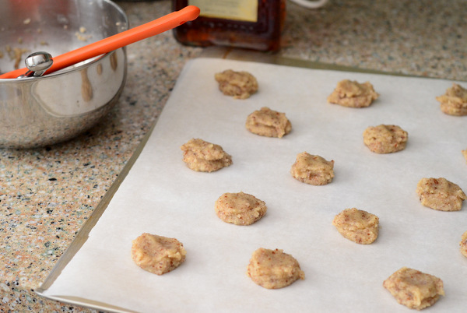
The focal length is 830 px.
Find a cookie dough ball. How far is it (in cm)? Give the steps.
Position in the image: (414, 288)
Opposite edges: (384, 282), (444, 294)
Apparent size = sqrt((444 - 384)^2 + (294 - 282)^2) = 61 px
Real size: about 3.9 cm
Distance = focal length * real size / apparent size = 830 * 3.9 / 61 = 53.1 cm
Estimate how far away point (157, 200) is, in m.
0.599
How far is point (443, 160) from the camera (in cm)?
65.3
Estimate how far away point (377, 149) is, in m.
0.655
